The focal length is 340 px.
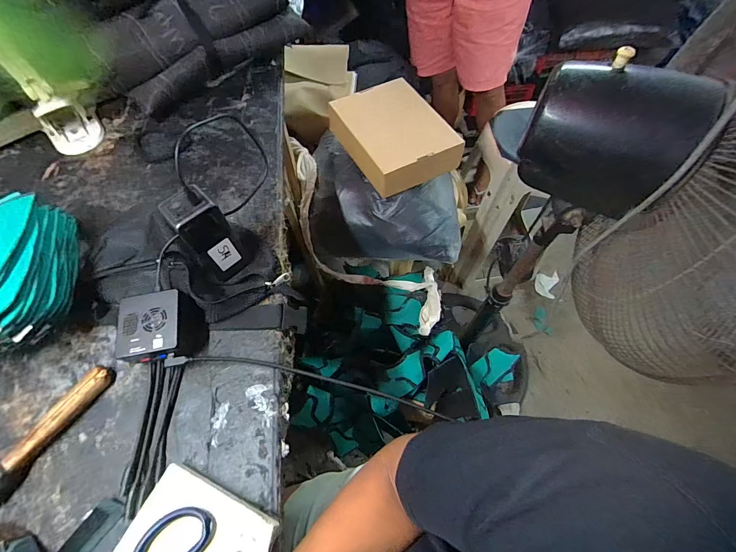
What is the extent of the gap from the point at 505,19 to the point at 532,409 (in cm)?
118.0

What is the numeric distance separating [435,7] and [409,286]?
2.750 ft

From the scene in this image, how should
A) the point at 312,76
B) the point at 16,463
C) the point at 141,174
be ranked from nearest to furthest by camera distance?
1. the point at 16,463
2. the point at 141,174
3. the point at 312,76

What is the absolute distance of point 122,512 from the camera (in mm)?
362

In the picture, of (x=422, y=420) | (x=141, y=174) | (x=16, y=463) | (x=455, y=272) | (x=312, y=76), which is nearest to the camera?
(x=16, y=463)

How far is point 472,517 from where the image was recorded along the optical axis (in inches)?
8.12

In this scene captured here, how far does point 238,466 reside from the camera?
1.252 ft

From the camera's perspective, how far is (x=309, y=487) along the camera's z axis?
52.1 centimetres

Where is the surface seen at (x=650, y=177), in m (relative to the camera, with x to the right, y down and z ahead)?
(0.285, -0.100, 0.345)

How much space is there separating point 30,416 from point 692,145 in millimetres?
766

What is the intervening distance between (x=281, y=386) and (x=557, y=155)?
16.67 inches

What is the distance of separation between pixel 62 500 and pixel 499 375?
872mm

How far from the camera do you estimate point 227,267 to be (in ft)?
1.546

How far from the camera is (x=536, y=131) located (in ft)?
1.237

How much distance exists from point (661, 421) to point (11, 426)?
63.46 inches

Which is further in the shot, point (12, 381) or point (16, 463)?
point (12, 381)

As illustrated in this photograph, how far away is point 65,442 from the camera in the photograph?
398 millimetres

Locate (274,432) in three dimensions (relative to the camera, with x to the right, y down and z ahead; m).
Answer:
(-0.108, 0.181, 0.397)

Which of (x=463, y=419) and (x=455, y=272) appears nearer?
(x=463, y=419)

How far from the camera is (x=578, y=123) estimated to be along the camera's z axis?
35.2 centimetres

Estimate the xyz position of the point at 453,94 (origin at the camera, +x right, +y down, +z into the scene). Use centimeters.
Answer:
(31.8, -67.3, 126.5)

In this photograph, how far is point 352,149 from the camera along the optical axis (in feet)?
2.551

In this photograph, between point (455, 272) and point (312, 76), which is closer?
point (312, 76)
